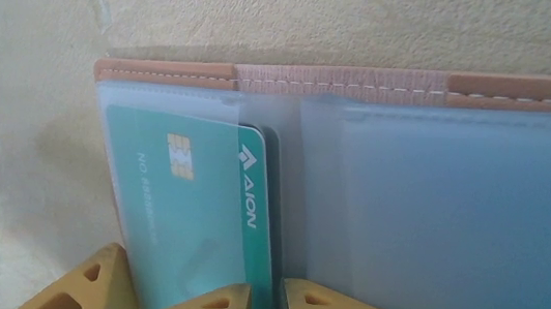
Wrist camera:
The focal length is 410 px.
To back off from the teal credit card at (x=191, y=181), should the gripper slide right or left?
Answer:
Right
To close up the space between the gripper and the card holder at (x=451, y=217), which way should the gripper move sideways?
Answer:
Right
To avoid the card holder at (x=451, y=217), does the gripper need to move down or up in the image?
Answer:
Down
